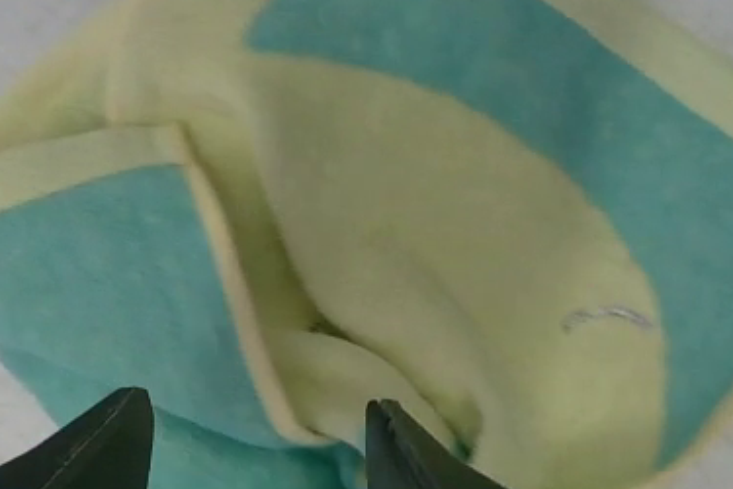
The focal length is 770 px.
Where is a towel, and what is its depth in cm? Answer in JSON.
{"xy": [481, 220], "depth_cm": 24.7}
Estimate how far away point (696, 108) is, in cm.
23.3
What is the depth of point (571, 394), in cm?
25.9
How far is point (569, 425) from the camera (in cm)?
26.2
